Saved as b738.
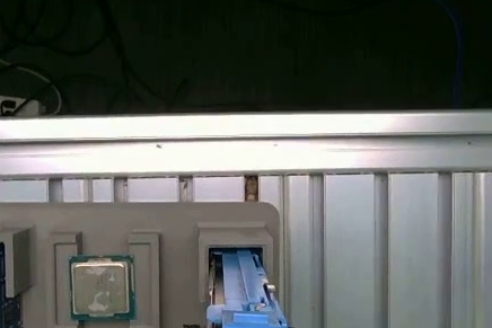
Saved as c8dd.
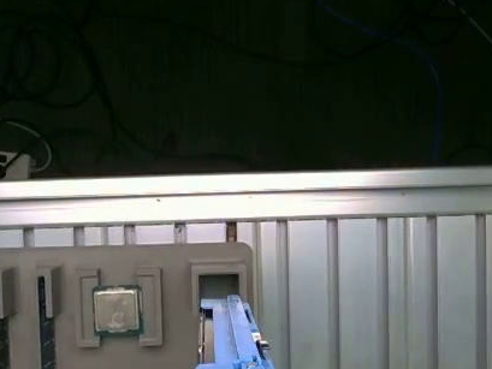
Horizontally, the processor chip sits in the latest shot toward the left.
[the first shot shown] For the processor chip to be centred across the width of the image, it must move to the right.
